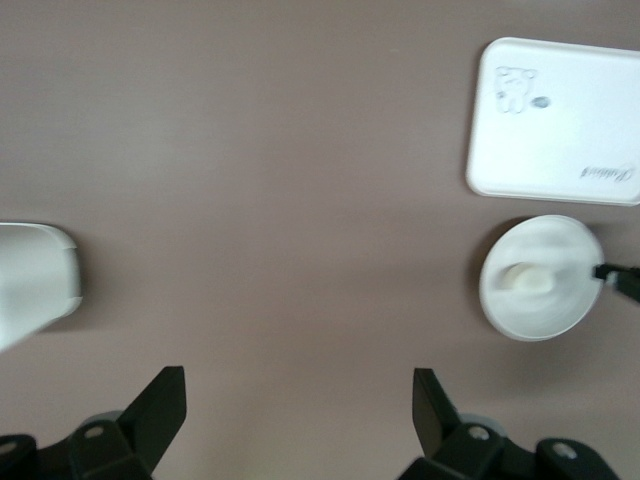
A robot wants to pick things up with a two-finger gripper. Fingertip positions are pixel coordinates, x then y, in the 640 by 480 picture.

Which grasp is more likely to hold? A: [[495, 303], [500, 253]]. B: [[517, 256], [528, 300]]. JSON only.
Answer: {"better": "B", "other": "misses"}

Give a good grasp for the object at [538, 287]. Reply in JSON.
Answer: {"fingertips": [[518, 258], [529, 297]]}

